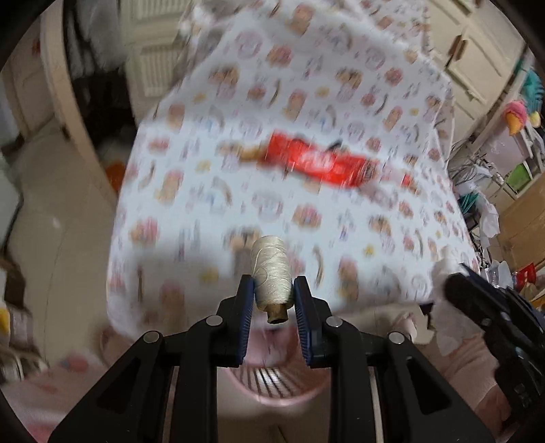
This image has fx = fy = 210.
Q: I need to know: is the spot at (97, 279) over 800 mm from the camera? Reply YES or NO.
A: NO
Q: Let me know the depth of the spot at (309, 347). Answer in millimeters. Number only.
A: 68
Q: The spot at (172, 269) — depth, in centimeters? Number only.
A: 16.6
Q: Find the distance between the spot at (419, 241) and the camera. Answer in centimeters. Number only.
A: 24.0
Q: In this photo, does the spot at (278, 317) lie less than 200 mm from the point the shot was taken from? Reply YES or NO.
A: YES
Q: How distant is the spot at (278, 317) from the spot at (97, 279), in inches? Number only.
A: 27.5
